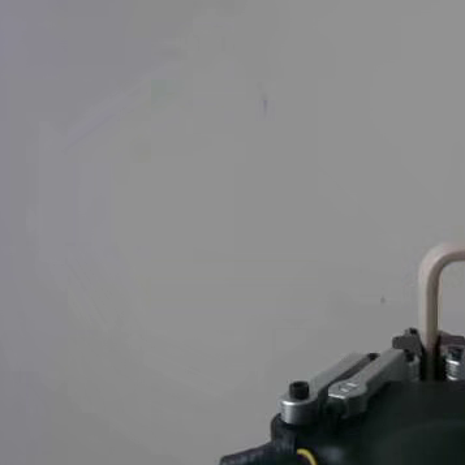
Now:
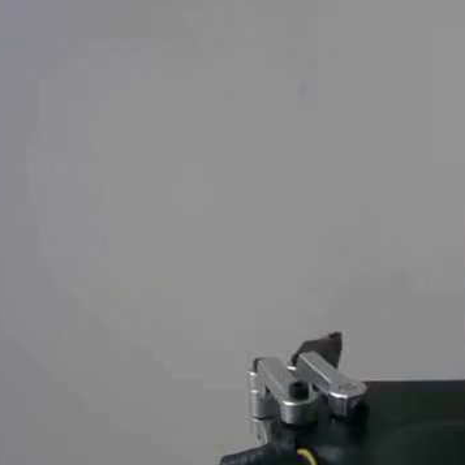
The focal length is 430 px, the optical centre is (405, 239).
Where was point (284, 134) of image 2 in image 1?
[244, 149]
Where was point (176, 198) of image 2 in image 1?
[133, 227]
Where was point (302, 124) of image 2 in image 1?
[263, 136]
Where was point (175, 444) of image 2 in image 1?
out of view
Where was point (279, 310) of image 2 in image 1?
[255, 339]
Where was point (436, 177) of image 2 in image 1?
[415, 184]
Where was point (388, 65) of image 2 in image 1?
[353, 64]
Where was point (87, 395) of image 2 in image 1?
[57, 444]
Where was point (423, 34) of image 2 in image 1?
[389, 26]
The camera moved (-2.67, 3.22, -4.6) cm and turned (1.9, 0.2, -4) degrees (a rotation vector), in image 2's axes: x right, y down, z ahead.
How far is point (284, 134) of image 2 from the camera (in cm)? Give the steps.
Same point in image 1: (244, 149)
Lens distortion: small
Without the rotation = (244, 149) rotated by (-1.9, -0.2, 4) degrees = (250, 153)
Disparity in x = 250 - 284 = -34 px
Pixels from centre = 250 - 405 = -155 px
Depth = (focal length × move right - pixels from centre × move ahead) / disparity = (430 × (-2.67) - (-155) × (-4.6)) / (-34) = (-1148.1 - 713) / (-34) = -1861.1 / (-34) = 54.7 cm
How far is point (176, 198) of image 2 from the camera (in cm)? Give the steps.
Same point in image 1: (133, 227)
Lens distortion: small
Without the rotation = (133, 227) rotated by (-1.9, -0.2, 4) degrees = (132, 222)
Disparity in x = 132 - 176 = -44 px
Pixels from centre = 132 - 405 = -273 px
Depth = (focal length × move right - pixels from centre × move ahead) / disparity = (430 × (-2.67) - (-273) × (-4.6)) / (-44) = (-1148.1 - 1255.8) / (-44) = -2403.9 / (-44) = 54.6 cm
